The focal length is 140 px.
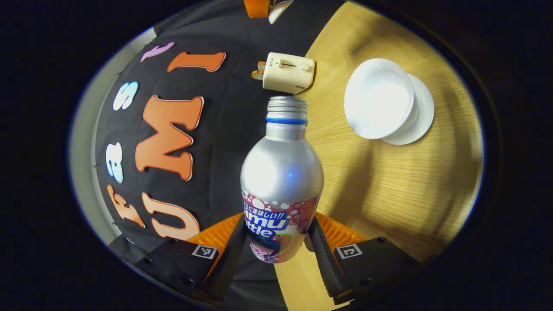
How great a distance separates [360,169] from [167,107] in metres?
0.673

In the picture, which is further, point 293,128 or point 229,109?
point 229,109

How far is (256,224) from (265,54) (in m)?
0.619

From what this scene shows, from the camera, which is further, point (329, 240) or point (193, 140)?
point (193, 140)

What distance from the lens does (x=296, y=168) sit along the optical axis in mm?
82

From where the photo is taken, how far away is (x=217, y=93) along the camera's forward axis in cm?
46.0

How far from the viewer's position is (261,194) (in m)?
0.083

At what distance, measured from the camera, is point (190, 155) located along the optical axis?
1.505 feet

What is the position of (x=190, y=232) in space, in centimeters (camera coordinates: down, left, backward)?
(38.0, 38.6, -45.0)

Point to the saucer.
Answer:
[421,110]

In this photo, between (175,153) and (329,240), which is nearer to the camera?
(329,240)

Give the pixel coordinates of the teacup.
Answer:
[377, 98]

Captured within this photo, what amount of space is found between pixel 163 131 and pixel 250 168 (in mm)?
562

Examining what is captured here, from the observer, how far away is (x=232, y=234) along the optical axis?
93 mm

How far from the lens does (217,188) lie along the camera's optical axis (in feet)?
1.619

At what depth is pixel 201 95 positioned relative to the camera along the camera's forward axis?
44.7 cm

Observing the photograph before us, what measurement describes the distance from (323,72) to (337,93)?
0.129m

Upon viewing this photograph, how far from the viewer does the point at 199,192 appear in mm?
473

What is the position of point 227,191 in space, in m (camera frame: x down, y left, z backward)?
(0.151, 0.191, -0.504)
